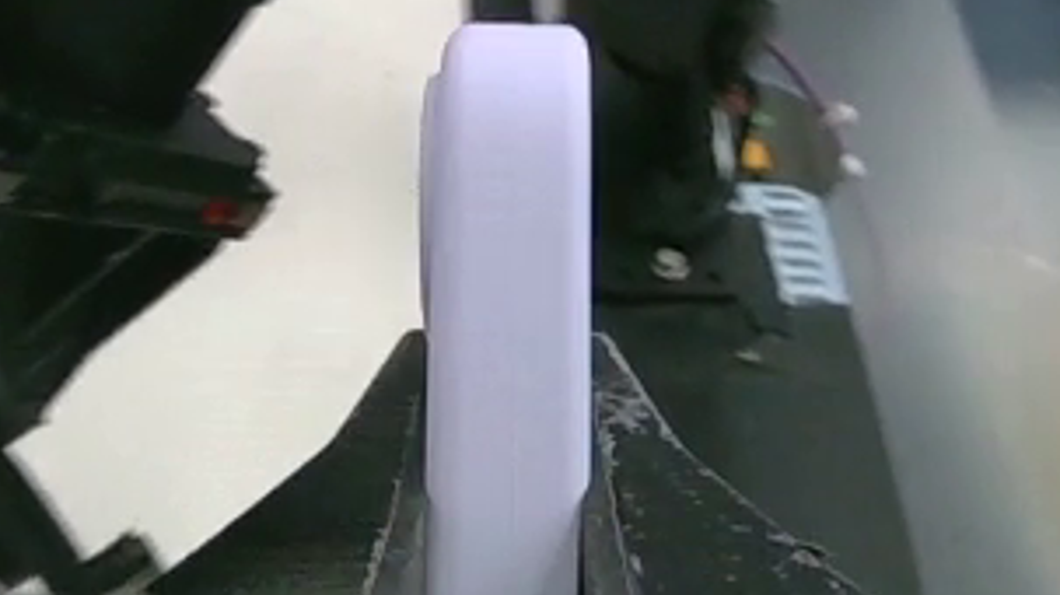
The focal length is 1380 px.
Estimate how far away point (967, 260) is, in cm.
65.7
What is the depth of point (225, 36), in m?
0.284
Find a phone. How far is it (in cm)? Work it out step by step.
Pixel: (512, 218)
Edges: (430, 496), (584, 497)
Apparent size = sqrt((584 - 430)**2 + (497 - 496)**2) = 154 px
Physical size ~ 1.1 cm
Distance from the camera = focal length * physical size / apparent size = 1380 * 1.1 / 154 = 9.9 cm
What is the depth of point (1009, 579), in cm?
54.5
